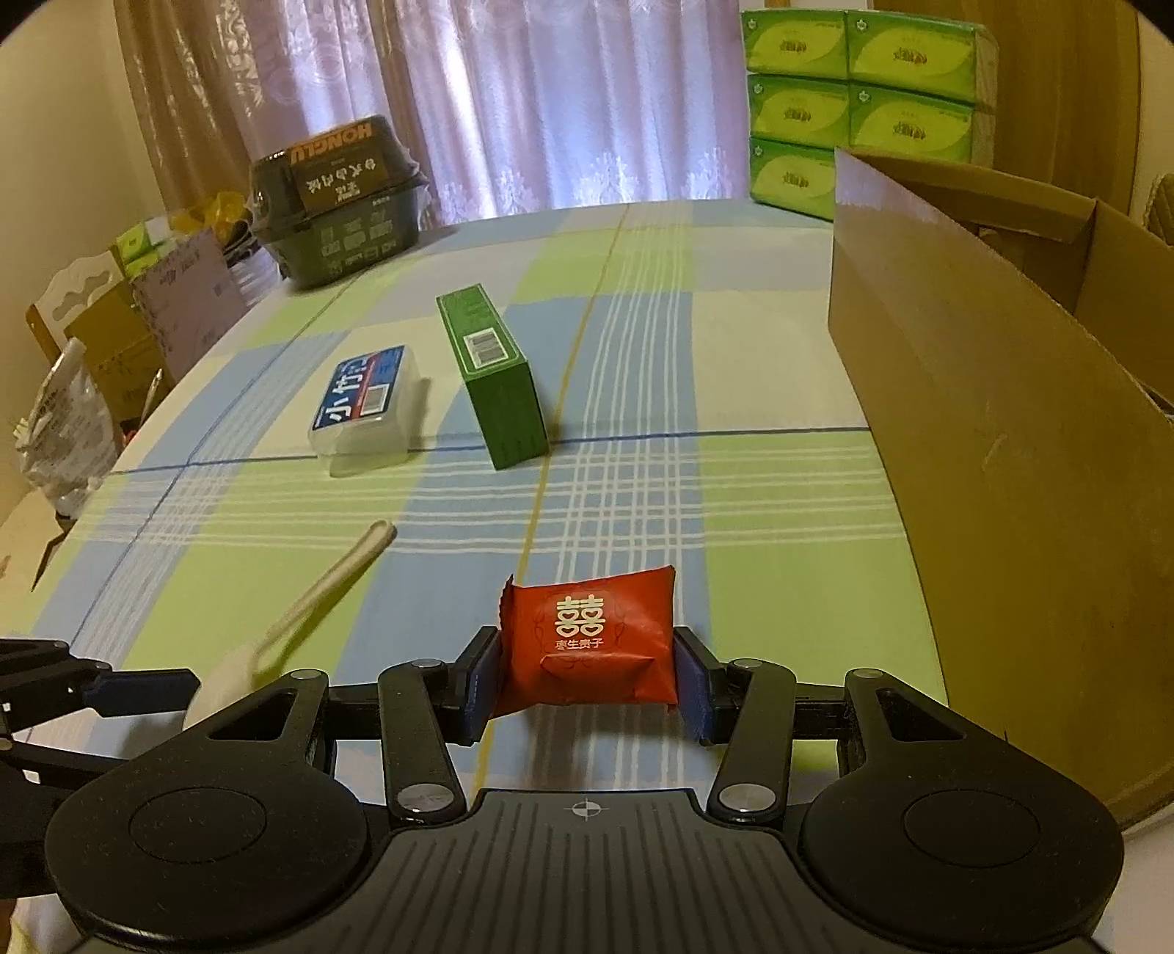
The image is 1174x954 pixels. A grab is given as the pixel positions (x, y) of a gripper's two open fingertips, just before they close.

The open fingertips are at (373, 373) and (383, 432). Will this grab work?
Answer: No

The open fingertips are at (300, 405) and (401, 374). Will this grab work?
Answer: No

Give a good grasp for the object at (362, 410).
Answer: [[305, 459], [430, 427]]

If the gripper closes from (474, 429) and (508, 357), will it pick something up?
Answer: No

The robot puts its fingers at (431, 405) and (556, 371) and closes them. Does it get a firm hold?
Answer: Yes

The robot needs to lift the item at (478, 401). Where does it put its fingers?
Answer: [[438, 394], [538, 360]]

